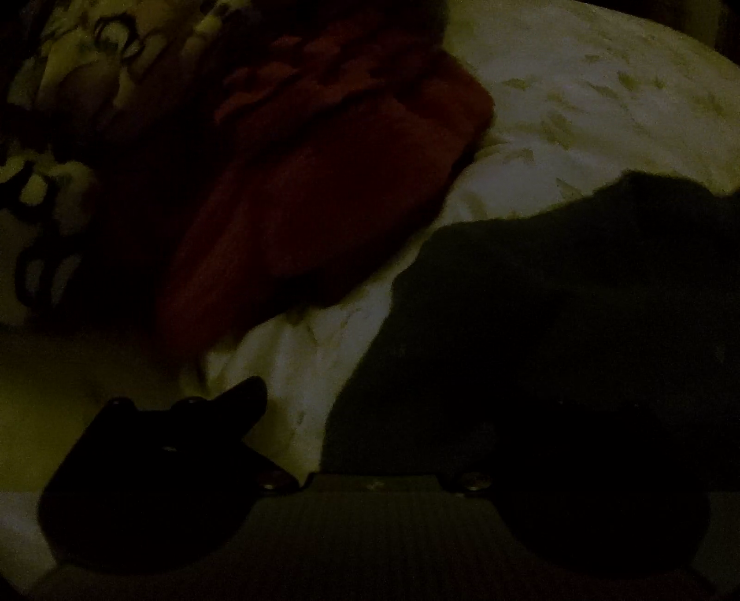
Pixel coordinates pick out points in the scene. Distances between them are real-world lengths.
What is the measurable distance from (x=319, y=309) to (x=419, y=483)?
0.432ft

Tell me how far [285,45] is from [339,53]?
0.104 feet

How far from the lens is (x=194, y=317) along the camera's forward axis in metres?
0.179

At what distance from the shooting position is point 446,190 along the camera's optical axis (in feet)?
0.685

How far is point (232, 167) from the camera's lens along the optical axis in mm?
167

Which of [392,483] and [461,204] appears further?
[461,204]

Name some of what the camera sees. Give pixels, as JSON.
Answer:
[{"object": "dark garment", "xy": [555, 324]}, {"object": "white sheet", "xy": [578, 116]}, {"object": "red garment", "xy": [324, 185]}]

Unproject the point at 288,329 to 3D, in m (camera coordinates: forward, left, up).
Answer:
(0.183, 0.048, -0.018)

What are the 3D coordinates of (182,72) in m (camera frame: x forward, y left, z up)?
(0.139, 0.108, 0.124)

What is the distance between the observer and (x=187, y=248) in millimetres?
176

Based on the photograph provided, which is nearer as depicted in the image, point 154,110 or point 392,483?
point 392,483

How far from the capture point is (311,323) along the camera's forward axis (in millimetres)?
184

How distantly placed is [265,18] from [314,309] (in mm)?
179

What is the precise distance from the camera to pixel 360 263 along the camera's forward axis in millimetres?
183

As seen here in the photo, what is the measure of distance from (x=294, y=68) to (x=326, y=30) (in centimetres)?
4.7

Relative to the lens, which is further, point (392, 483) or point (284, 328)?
point (284, 328)

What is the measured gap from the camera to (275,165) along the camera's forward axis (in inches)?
6.45

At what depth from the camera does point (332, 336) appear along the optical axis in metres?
0.173
